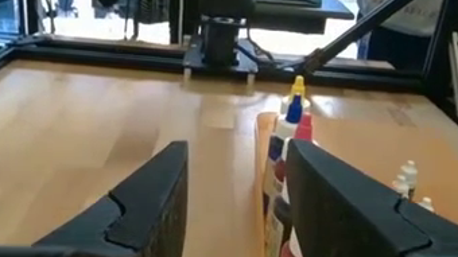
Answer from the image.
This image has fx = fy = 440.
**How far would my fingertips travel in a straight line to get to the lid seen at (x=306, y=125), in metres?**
About 0.256m straight-line.

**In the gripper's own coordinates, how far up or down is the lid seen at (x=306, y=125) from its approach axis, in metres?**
Move 0.095m down.

